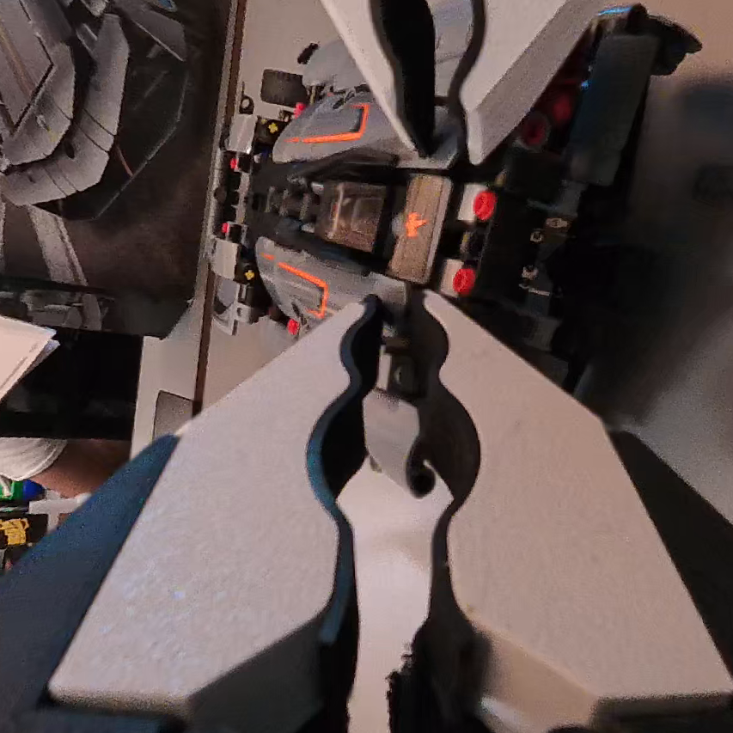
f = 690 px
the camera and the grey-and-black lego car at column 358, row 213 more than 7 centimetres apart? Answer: yes
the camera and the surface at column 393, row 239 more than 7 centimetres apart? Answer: yes
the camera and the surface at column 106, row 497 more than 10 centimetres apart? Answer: no
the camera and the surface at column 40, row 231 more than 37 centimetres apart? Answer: yes
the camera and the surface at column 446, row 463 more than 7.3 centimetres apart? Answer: yes
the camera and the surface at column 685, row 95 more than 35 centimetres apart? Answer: no
